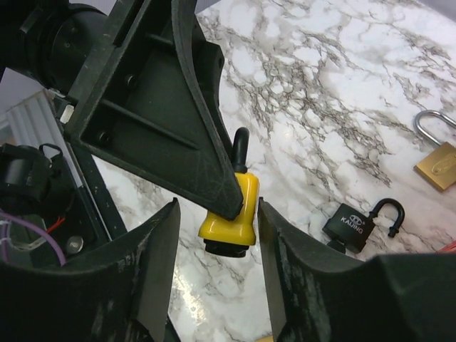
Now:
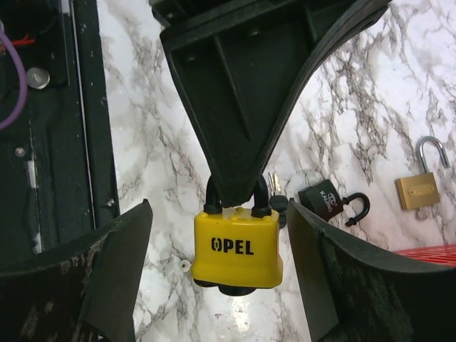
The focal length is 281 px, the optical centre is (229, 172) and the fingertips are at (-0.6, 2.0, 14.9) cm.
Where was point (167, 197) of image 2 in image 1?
[207, 293]
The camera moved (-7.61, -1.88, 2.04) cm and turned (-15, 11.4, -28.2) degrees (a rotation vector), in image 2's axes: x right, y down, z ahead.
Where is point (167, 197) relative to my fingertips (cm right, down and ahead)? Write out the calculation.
Match in image 1: (207, 293)
Lens distortion: small
Without the rotation = (207, 293) rotated by (15, -11.4, 28.2) degrees = (117, 182)
Parallax in x = 117 − 167 = -50 px
Pixels from centre = 117 − 229 = -112 px
Depth = (focal length × move right − pixels from centre × move ahead) ÷ parallax = (281 × (-7.61) − (-112) × 2.04) ÷ (-50) = (-2138.41 − (-228.48)) ÷ (-50) = -1909.93 ÷ (-50) = 38.2 cm
Right of the camera ≈ -8.6 cm
Down from the camera ≈ 3.4 cm
From the fingertips = (right, down, depth) − fingertips = (-8.6, 3.4, 38.2) − (-0.6, 2.0, 14.9) = (-8.0, 1.4, 23.3) cm
Between the fingers? no
